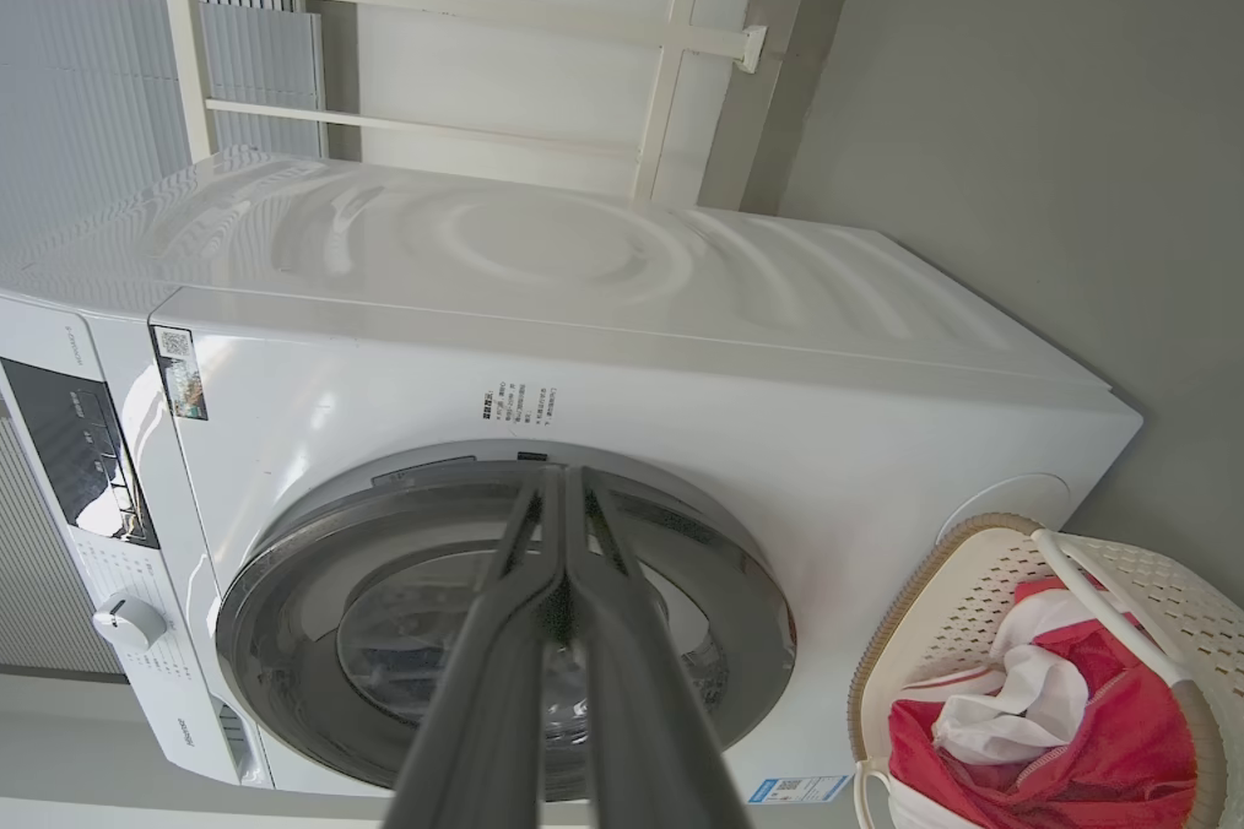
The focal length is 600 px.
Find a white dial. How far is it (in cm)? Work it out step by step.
Location: (126, 622)
Endpoints: (107, 600), (151, 644)
Apparent size = √((151 - 107)² + (644 - 600)²) = 62 px
Real size ≈ 5.7 cm
Distance from the camera = focal length · real size / apparent size = 600 · 5.7 / 62 = 55.2 cm
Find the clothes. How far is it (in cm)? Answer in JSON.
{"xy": [1110, 742], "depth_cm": 37.5}
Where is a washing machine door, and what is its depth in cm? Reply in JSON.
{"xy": [744, 632], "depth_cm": 49.0}
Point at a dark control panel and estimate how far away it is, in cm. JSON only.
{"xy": [75, 450], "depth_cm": 45.5}
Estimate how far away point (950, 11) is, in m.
0.663
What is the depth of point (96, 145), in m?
1.164
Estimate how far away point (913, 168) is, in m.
0.719
